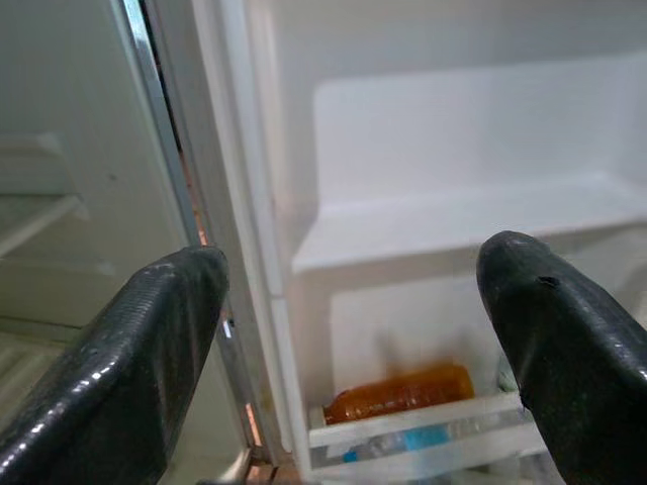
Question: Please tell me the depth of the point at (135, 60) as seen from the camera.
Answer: In camera coordinates, the point at (135, 60) has a depth of 299 mm.

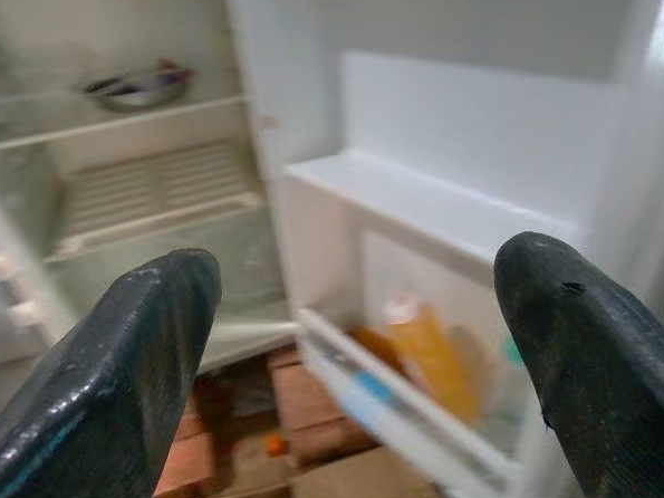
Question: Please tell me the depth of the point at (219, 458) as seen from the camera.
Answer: In camera coordinates, the point at (219, 458) has a depth of 873 mm.

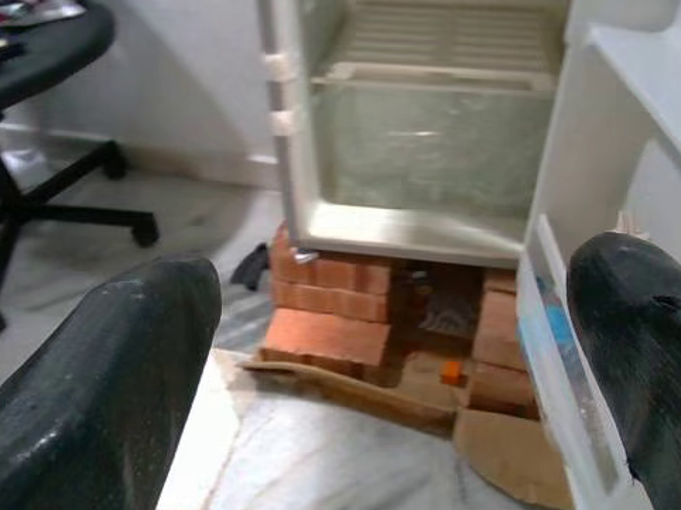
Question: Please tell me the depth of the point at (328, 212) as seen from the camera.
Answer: In camera coordinates, the point at (328, 212) has a depth of 942 mm.

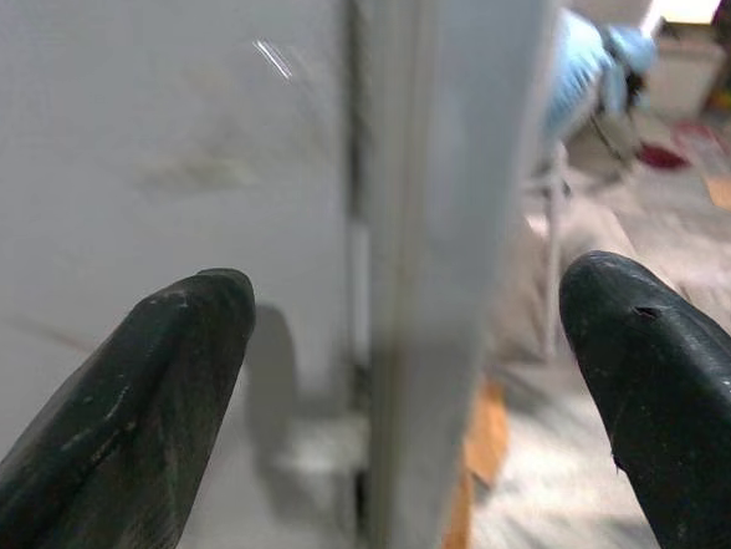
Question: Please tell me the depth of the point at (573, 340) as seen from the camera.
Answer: In camera coordinates, the point at (573, 340) has a depth of 93 mm.

